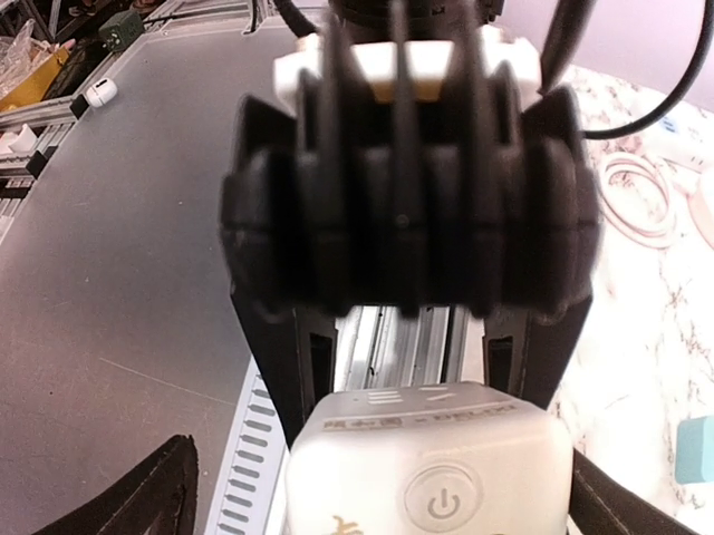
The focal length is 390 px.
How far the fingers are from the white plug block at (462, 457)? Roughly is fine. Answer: ~4 centimetres
